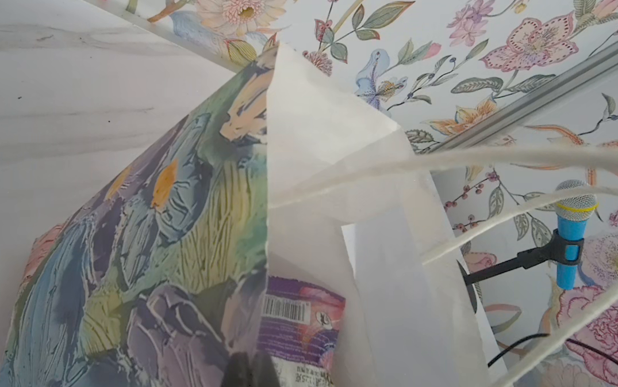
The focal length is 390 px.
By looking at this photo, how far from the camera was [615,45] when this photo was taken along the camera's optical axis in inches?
32.54

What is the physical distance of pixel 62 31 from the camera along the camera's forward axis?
394 mm

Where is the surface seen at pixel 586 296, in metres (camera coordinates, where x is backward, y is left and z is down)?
(-0.823, -0.501, 0.171)

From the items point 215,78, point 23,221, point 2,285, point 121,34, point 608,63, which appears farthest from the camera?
point 608,63

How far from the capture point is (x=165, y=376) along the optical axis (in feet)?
0.35

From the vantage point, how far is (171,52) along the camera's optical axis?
1.672ft

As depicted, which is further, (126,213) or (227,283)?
(126,213)

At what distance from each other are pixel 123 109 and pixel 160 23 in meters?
0.20

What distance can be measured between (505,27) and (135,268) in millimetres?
795

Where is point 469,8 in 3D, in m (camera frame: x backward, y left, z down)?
(-0.682, -0.267, -0.297)

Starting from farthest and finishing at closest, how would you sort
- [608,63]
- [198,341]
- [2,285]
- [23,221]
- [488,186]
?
[488,186], [608,63], [23,221], [2,285], [198,341]

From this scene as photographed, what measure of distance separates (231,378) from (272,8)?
0.58 metres

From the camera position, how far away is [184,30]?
22.13 inches

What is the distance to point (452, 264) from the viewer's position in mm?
216

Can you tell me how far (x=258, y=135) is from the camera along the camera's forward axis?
0.388ft

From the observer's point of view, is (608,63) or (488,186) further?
(488,186)

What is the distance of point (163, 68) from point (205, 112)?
1.320 ft

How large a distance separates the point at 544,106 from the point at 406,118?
28.5cm

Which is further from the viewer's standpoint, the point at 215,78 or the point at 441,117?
the point at 441,117

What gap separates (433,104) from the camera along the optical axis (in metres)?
0.89

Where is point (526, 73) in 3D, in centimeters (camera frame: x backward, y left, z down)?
(-86.1, -44.2, -23.7)

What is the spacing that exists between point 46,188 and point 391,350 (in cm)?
30.8

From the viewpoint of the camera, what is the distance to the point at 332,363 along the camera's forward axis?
23.1 centimetres
